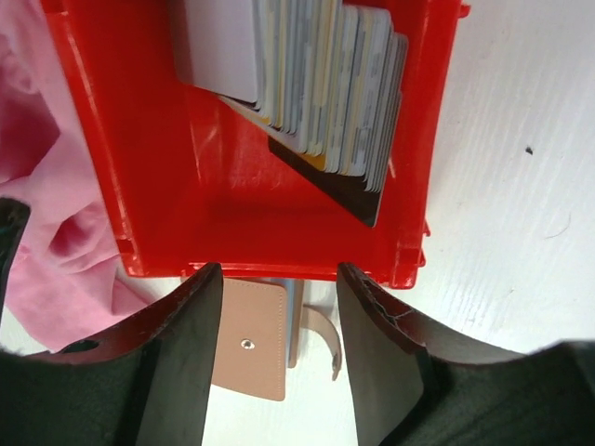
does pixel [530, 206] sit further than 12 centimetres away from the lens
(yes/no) Yes.
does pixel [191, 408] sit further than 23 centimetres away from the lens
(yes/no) No.
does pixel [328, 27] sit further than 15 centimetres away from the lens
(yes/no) No.
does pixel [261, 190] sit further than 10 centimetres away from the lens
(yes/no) Yes.
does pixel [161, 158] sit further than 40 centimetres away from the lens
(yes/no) No.
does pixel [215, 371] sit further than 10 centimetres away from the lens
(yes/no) Yes.
